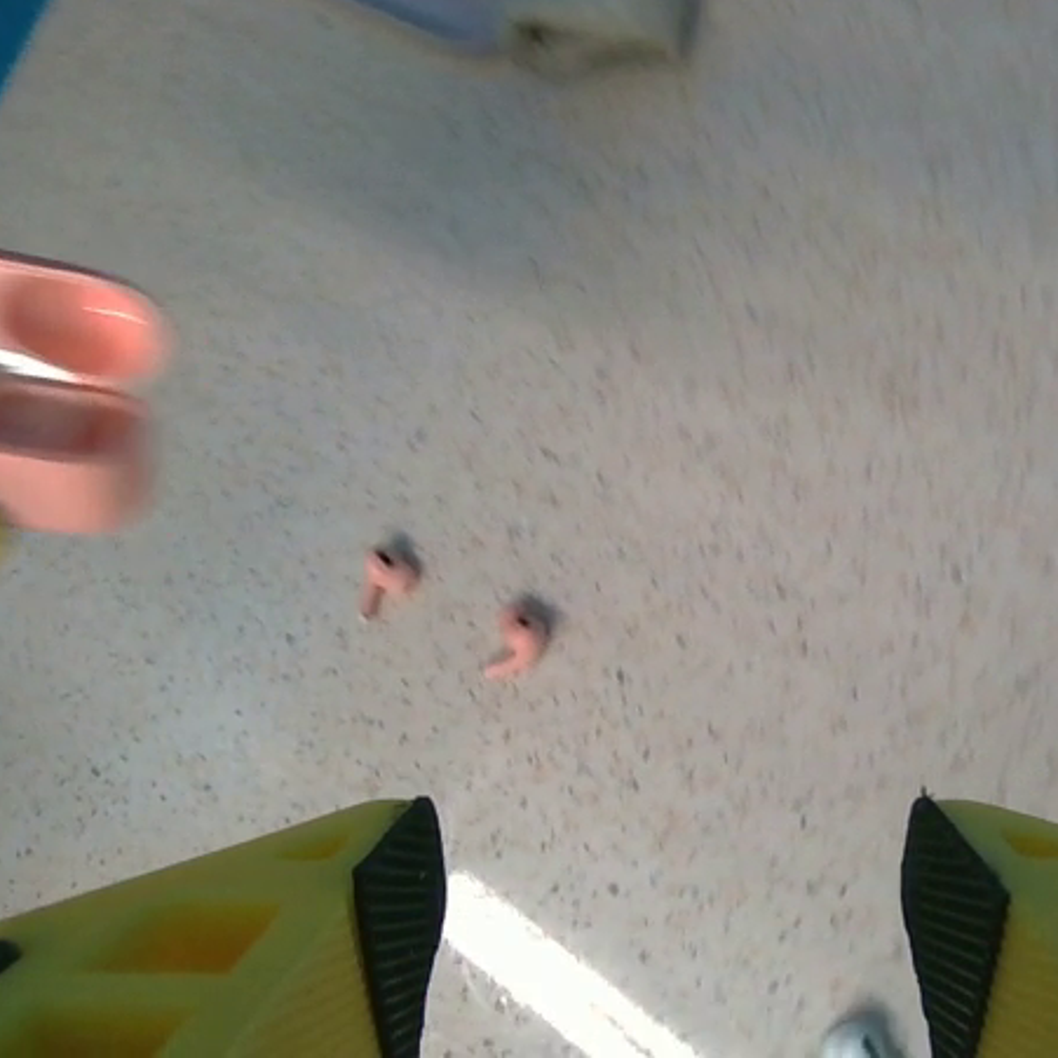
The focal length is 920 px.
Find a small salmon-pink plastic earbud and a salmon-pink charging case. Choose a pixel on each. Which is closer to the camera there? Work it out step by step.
Small salmon-pink plastic earbud: pixel (526, 634), depth ≈ 33.9 cm
Salmon-pink charging case: pixel (31, 353), depth ≈ 17.1 cm
Comparison: 17.1 < 33.9
Closer to the camera: salmon-pink charging case
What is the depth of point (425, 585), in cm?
37.5
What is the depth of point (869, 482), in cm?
31.9
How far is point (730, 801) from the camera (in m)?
0.315
